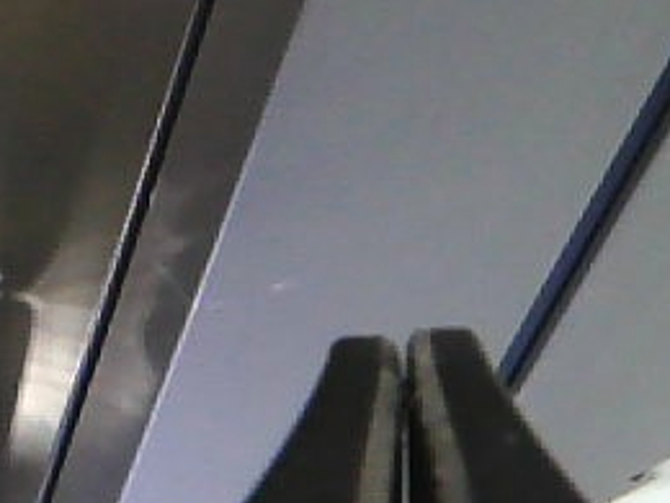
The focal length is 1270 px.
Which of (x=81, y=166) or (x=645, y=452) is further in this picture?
(x=645, y=452)

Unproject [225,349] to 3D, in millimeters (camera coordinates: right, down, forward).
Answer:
(-68, 60, 803)

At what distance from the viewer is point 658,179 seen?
0.978m

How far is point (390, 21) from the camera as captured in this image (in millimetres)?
673

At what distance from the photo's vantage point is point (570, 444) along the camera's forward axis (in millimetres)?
1277

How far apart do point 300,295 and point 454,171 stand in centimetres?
12.8

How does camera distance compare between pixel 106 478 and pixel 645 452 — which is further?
pixel 645 452

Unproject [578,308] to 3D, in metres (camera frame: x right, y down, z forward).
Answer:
(0.201, 0.047, 1.054)

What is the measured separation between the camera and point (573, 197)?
95.4cm

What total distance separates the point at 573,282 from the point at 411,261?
0.218 m

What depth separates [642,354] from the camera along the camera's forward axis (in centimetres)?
122.6

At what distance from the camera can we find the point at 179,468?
0.880 metres

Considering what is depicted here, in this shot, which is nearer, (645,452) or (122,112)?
(122,112)

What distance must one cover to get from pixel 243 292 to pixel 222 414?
0.128 m

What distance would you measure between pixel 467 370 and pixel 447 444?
0.016 m

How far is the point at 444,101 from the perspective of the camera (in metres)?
0.761

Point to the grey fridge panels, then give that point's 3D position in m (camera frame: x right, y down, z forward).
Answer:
(483, 58), at (0.089, -0.116, 0.753)

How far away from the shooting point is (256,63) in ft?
2.098
